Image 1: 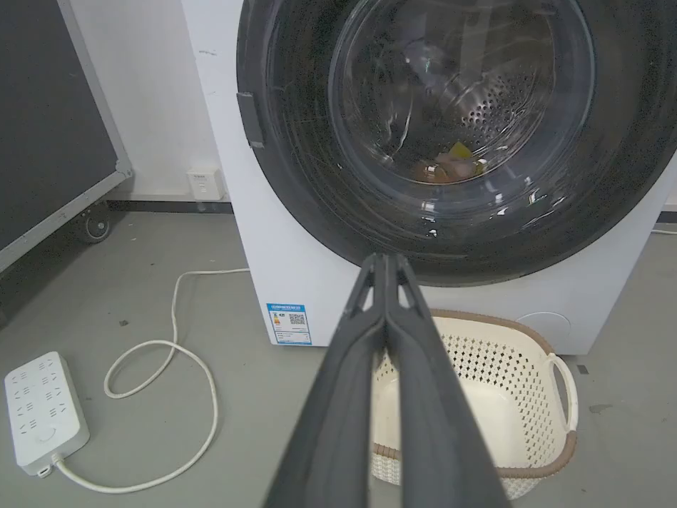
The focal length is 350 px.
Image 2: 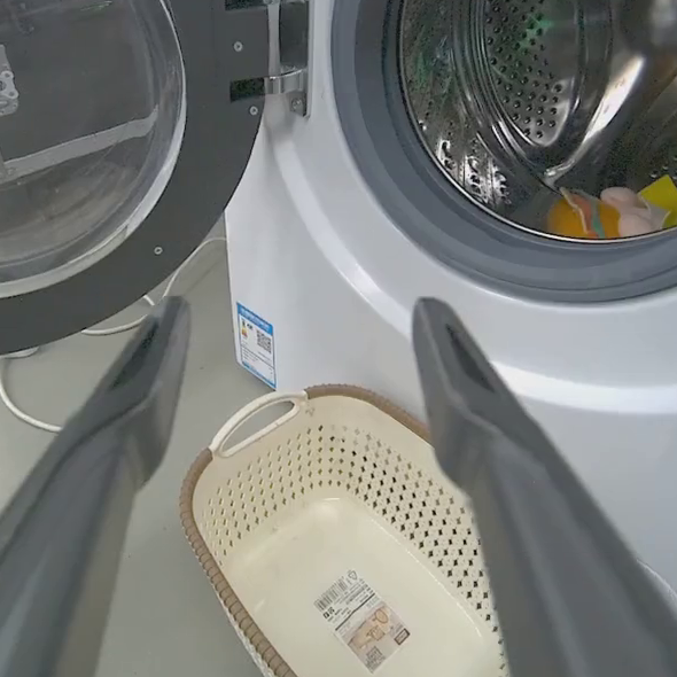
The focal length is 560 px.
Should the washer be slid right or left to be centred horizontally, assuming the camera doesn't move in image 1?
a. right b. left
b
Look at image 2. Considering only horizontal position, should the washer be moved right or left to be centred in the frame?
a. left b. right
b
